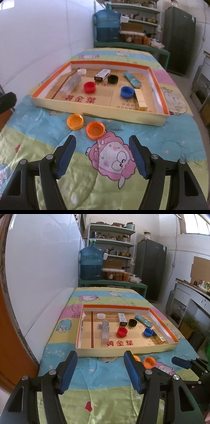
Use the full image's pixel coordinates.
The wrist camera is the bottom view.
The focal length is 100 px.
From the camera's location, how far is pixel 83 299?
1.744 ft

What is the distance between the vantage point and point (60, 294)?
0.384 metres

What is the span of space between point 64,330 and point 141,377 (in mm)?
276

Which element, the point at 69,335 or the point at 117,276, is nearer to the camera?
the point at 69,335

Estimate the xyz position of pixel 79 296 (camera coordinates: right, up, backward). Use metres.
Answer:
(-0.151, 0.133, -0.566)

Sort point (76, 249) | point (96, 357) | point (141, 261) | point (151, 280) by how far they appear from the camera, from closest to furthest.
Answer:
point (96, 357), point (76, 249), point (141, 261), point (151, 280)

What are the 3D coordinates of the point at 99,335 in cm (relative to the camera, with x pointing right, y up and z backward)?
(-1.6, -4.7, -28.2)

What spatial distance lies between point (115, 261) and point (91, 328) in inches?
42.23

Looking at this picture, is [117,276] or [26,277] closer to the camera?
[26,277]

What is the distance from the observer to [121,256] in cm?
181.4

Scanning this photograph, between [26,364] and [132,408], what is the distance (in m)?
0.223

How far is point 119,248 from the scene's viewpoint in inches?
75.57

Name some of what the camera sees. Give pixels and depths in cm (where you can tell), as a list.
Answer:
- dark cabinet (150, 270): 180.7 cm
- counter (199, 304)
- white wall (37, 270): 17.9 cm
- blue water jug (91, 262)
- shallow orange-rimmed cardboard tray (116, 351): 21.3 cm

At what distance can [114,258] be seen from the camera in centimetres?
198.8

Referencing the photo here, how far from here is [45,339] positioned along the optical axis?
240 mm

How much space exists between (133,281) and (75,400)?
1215 millimetres

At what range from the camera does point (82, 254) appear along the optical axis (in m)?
0.873

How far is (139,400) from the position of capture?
13.3 cm
